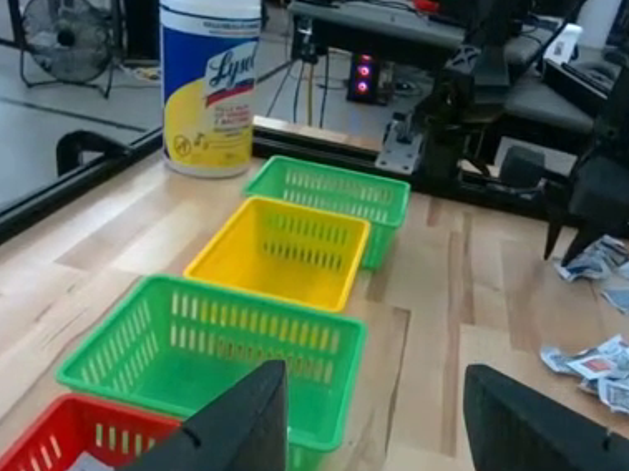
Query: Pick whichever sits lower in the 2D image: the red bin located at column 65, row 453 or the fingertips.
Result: the red bin located at column 65, row 453
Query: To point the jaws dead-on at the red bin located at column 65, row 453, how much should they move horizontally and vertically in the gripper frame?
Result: left: 14.3cm and down: 11.1cm
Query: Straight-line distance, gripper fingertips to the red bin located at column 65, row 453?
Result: 22.0cm
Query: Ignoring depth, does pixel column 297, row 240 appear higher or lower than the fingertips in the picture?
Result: higher
